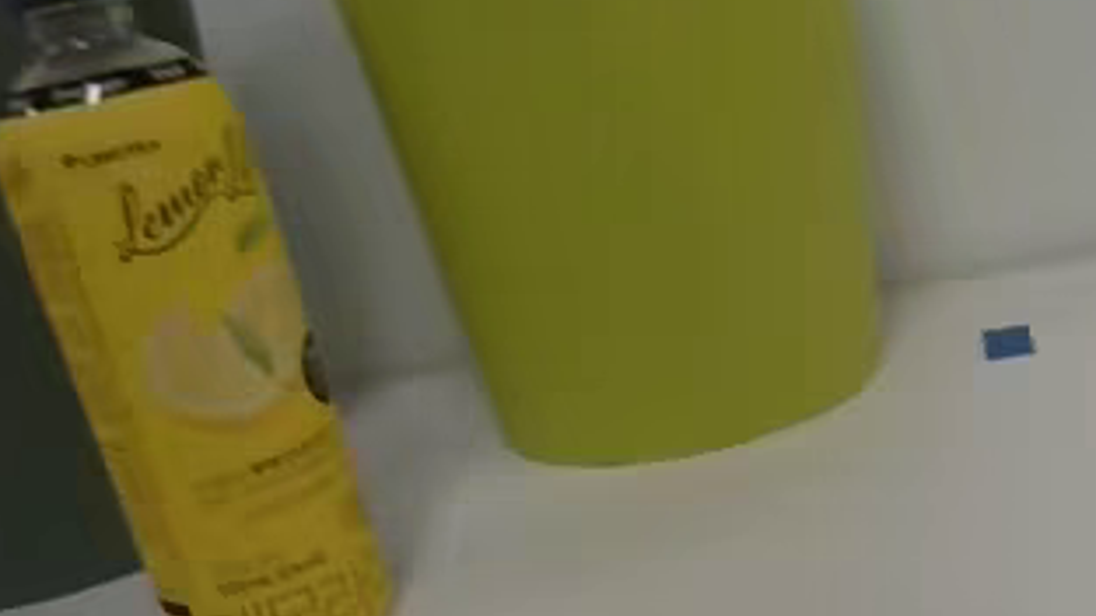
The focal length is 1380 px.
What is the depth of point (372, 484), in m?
0.530
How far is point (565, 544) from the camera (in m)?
0.441
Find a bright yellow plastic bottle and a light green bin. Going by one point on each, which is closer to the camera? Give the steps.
Bright yellow plastic bottle: pixel (197, 376), depth ≈ 35.6 cm
Light green bin: pixel (625, 82), depth ≈ 43.8 cm
Comparison: 35.6 < 43.8
Answer: bright yellow plastic bottle
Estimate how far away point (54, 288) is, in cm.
34.9
